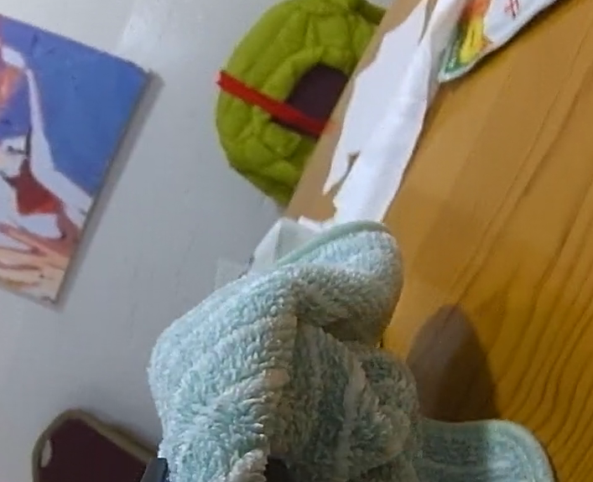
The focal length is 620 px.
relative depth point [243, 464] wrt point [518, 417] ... -8.7 cm.
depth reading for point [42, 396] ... 172.6 cm.
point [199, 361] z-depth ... 13.1 cm.
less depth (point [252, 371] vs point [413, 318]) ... Point [252, 371].
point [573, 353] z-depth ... 18.3 cm.
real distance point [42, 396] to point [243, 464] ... 183.3 cm.
